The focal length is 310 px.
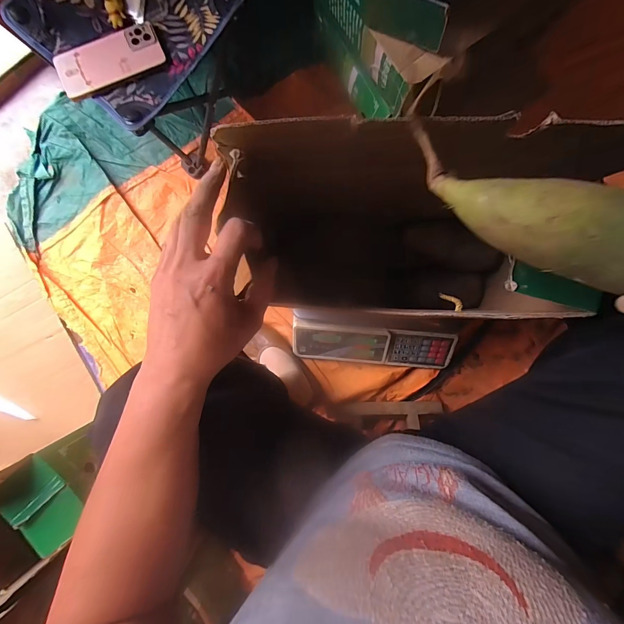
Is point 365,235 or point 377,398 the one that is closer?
point 365,235

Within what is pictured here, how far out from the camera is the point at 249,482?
18.84 inches

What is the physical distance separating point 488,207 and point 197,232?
0.19 metres

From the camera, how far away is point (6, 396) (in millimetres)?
752

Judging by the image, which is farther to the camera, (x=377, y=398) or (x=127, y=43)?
(x=377, y=398)

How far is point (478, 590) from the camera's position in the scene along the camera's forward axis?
18.4cm

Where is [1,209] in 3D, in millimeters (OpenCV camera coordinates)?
(-740, -244, 741)

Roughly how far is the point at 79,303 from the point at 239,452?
1.792ft

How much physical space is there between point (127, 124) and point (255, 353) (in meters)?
0.45

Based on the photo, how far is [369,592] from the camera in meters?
0.19

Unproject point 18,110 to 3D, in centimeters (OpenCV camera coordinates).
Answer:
(-66.1, -45.4, 69.9)

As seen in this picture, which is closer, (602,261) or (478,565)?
(602,261)

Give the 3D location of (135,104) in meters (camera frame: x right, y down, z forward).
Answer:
(-0.270, -0.317, 0.476)

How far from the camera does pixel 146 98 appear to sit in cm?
47.9

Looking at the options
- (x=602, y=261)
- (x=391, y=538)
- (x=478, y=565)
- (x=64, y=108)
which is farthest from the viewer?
(x=64, y=108)

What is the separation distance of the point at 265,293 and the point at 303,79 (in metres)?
0.62

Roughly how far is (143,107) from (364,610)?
2.086ft

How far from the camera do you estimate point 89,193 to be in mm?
710

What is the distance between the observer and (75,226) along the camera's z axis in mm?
725

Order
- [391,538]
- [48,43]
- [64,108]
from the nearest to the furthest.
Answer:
[391,538] < [48,43] < [64,108]

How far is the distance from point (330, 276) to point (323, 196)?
0.12 meters

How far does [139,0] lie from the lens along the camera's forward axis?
0.48 m

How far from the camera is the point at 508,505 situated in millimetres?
314
